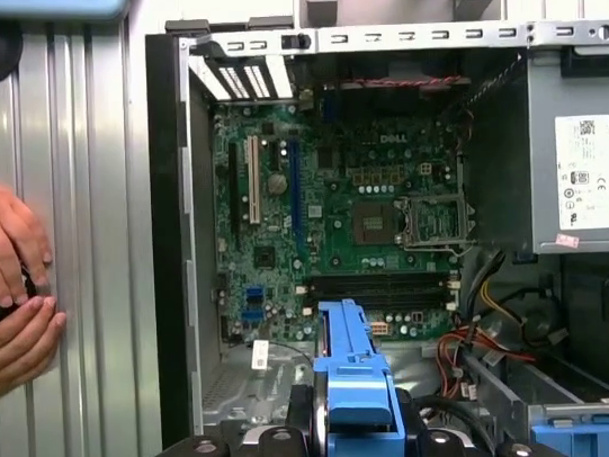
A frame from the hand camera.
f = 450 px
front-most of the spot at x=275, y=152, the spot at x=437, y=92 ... spot at x=437, y=92
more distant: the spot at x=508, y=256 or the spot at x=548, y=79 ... spot at x=508, y=256
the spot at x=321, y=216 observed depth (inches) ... 18
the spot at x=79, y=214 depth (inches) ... 19
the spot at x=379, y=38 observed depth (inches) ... 11
